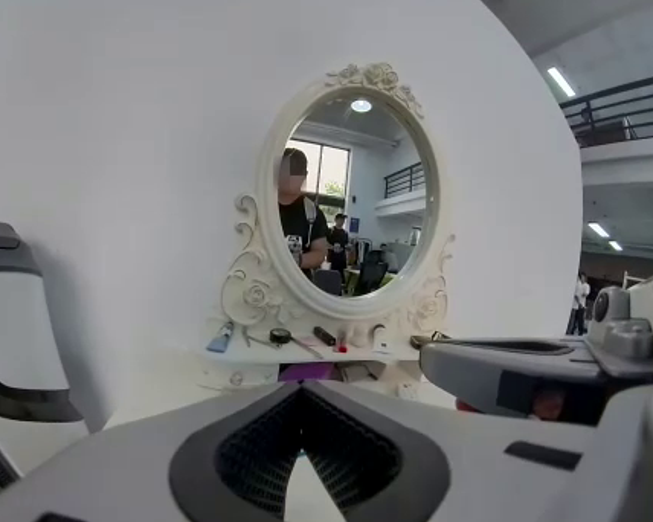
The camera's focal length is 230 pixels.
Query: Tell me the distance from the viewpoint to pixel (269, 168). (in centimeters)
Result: About 49.3 cm from the camera.
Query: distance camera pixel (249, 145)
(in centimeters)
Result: That's 47.9 cm.
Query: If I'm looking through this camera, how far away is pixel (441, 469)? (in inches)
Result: Approximately 1.7 in.
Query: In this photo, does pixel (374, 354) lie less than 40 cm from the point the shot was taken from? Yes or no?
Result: No
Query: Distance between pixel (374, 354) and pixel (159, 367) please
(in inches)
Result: About 19.6 in, straight-line.
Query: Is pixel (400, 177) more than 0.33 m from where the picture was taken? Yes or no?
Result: Yes
